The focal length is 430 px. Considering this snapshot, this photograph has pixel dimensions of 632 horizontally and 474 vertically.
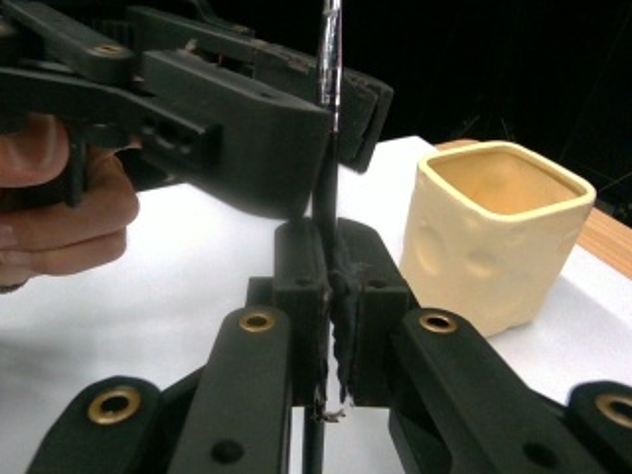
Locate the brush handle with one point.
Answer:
[326, 212]

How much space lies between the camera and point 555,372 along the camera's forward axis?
0.958ft

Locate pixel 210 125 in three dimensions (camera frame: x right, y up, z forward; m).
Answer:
(-0.019, 0.020, 0.077)

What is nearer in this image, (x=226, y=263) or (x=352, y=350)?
(x=352, y=350)

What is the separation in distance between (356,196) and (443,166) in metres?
0.163

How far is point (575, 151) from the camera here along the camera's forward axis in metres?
1.369

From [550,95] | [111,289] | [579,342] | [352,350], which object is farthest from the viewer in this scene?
[550,95]

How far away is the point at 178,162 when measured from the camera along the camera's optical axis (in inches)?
3.35

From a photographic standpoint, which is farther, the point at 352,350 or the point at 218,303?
the point at 218,303

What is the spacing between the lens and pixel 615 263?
1.341ft

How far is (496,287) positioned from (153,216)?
12.42 inches

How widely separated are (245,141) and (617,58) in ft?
4.766

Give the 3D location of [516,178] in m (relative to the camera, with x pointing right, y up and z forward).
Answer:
(0.138, 0.041, 0.310)

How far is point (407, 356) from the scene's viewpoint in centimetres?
7.0

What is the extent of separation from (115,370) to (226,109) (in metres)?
0.262

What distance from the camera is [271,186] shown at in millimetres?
78

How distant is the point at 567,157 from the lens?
139.2 centimetres

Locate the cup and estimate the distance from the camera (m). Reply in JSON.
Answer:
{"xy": [494, 232], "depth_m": 0.241}

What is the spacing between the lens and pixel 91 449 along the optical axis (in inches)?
1.89
